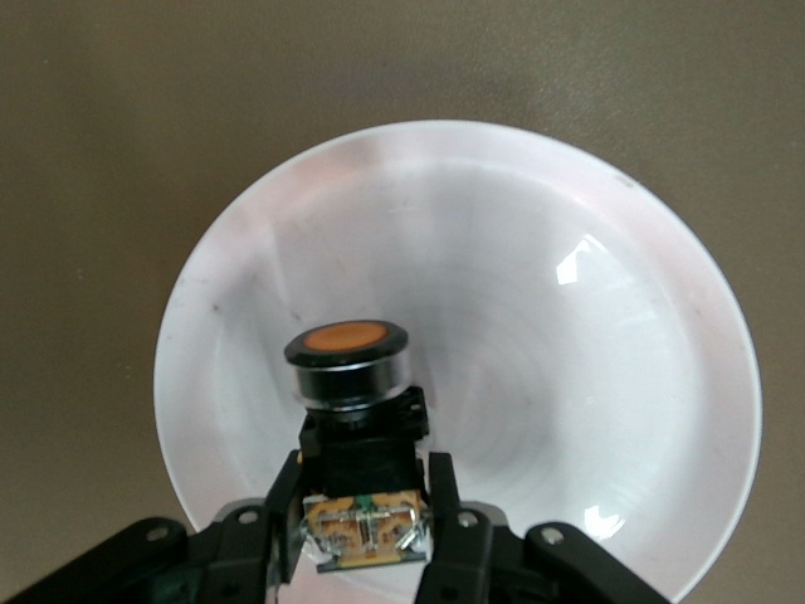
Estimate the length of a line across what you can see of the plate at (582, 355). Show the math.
Actual size: about 18.2 cm
Opposite edges: (170, 299), (759, 388)
Size in pixels = sqrt((759 - 170)^2 + (388 - 299)^2) = 596 px
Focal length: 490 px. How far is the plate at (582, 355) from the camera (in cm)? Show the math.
Distance = focal length * actual size / size in pixels = 490 * 18.2 / 596 = 15.0 cm
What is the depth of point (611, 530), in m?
0.162
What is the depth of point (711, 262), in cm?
13.7
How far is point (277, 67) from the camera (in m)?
0.150
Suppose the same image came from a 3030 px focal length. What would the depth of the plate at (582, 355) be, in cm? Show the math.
Distance = focal length * actual size / size in pixels = 3030 * 18.2 / 596 = 92.5 cm
